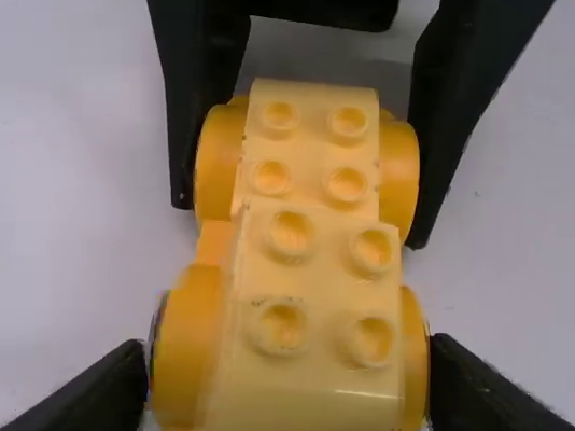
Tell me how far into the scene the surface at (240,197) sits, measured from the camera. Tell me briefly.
The surface at (240,197) sits about 0.091 m away.

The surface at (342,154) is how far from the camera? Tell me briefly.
Roughly 0.096 m from the viewpoint.

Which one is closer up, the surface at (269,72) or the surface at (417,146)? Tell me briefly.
The surface at (417,146) is nearer.

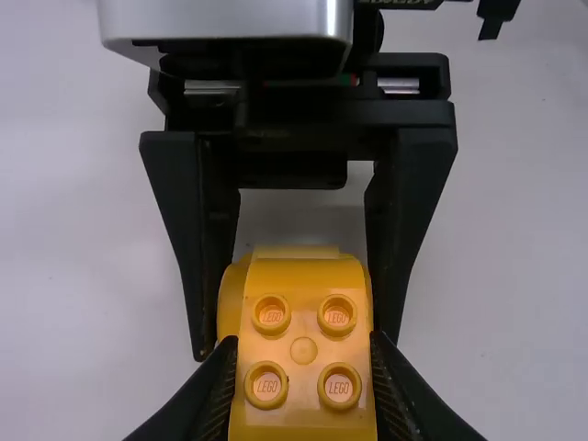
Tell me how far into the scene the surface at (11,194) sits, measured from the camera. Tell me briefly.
The surface at (11,194) sits about 0.202 m away.

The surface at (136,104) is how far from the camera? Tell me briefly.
Roughly 0.248 m from the viewpoint.

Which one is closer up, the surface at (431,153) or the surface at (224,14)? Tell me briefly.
The surface at (224,14) is nearer.

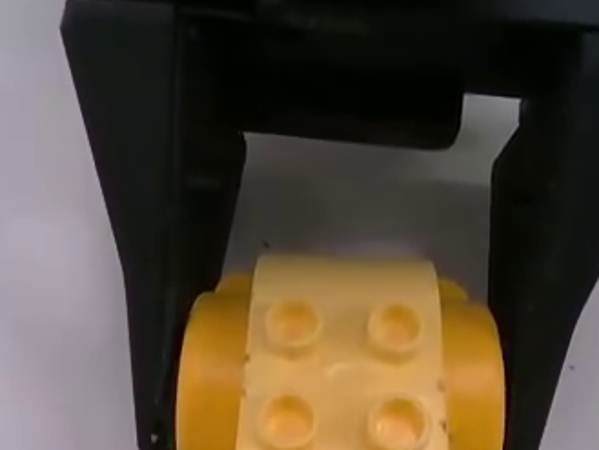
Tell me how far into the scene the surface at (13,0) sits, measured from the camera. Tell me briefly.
The surface at (13,0) sits about 0.232 m away.

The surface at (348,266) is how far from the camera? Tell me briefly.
Roughly 0.121 m from the viewpoint.

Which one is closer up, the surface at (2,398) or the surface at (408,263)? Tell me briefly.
The surface at (408,263) is nearer.

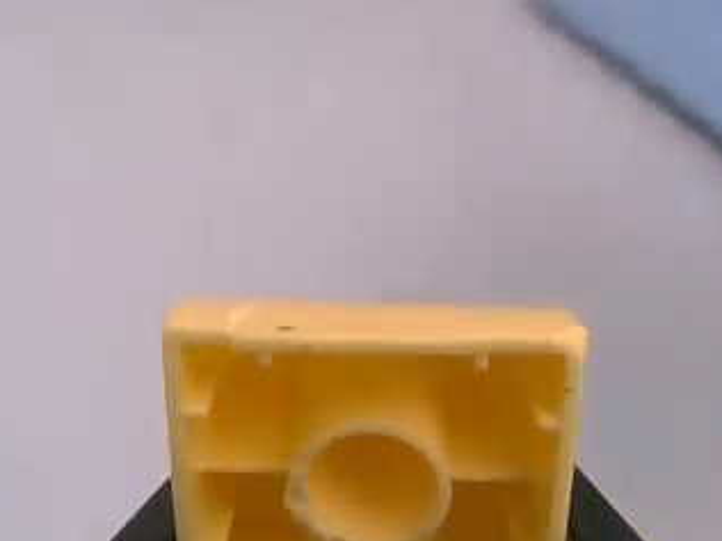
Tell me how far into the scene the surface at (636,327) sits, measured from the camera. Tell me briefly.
The surface at (636,327) sits about 0.436 m away.

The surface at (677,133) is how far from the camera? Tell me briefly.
Roughly 0.539 m from the viewpoint.

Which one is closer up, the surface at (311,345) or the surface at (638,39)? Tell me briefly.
The surface at (311,345) is nearer.

